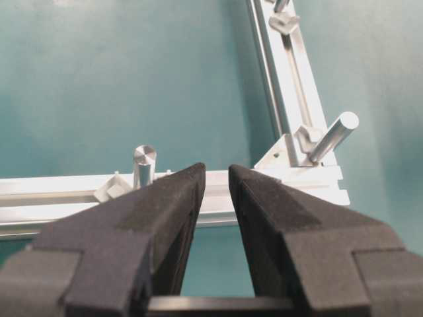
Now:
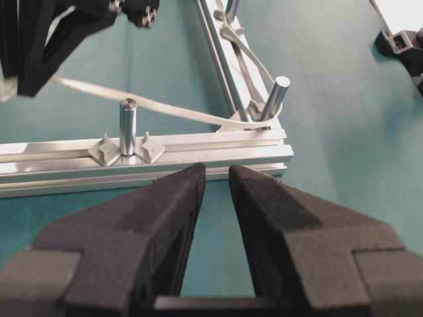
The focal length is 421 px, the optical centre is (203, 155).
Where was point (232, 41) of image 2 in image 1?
[282, 33]
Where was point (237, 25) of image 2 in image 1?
[291, 10]
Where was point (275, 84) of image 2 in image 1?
[338, 121]
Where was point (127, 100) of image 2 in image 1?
[143, 150]
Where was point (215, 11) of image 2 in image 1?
out of view
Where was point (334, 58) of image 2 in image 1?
[406, 54]
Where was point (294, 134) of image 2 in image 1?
[349, 161]
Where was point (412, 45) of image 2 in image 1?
out of view
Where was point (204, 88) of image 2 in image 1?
[243, 93]
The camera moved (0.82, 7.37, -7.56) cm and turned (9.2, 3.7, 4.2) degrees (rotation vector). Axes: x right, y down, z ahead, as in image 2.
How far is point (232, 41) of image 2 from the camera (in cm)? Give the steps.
Same point in image 1: (282, 33)
Lens distortion: small
Without the rotation = (282, 33) rotated by (-9.2, -3.7, -4.2) degrees = (246, 100)
Shift in y = 100 - 41 = 59 px
Pixels from centre = 100 - 155 = -55 px
Depth = (focal length * move down - pixels from centre * move ahead) / shift = (421 * 7.37 - (-55) * (-7.56)) / 59 = (3102.77 - 415.8) / 59 = 2686.97 / 59 = 45.5 cm
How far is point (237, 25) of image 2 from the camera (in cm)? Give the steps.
Same point in image 1: (291, 10)
Lens distortion: small
Without the rotation = (291, 10) rotated by (-9.2, -3.7, -4.2) degrees = (252, 79)
Shift in y = 79 - 25 = 54 px
Pixels from centre = 79 - 155 = -76 px
Depth = (focal length * move down - pixels from centre * move ahead) / shift = (421 * 7.37 - (-76) * (-7.56)) / 54 = (3102.77 - 574.56) / 54 = 2528.21 / 54 = 46.8 cm
